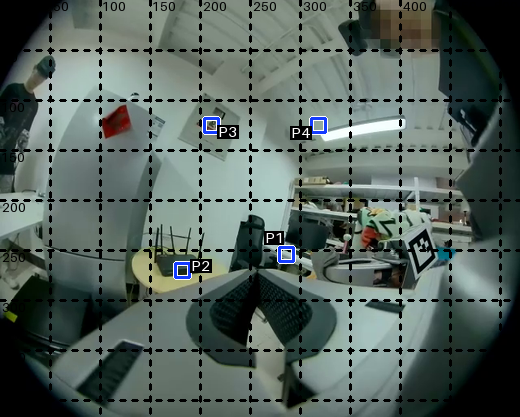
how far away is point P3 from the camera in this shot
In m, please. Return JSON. {"result_m": 1.03}
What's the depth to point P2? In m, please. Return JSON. {"result_m": 0.56}
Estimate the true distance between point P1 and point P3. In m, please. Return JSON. {"result_m": 1.72}
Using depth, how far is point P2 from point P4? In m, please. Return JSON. {"result_m": 2.80}
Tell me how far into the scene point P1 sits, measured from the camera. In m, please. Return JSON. {"result_m": 1.54}
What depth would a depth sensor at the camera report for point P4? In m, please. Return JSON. {"result_m": 1.94}
